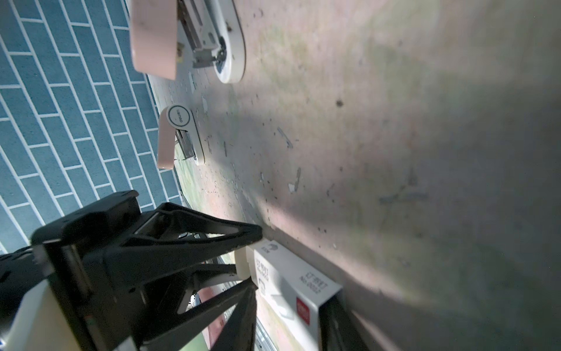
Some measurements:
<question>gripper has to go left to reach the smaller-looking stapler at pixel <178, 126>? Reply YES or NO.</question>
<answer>YES</answer>
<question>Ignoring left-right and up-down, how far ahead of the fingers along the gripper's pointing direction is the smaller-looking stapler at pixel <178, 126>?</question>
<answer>Close to 161 millimetres.</answer>
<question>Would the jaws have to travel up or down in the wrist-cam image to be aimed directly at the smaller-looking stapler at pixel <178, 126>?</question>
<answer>I'd say up.</answer>
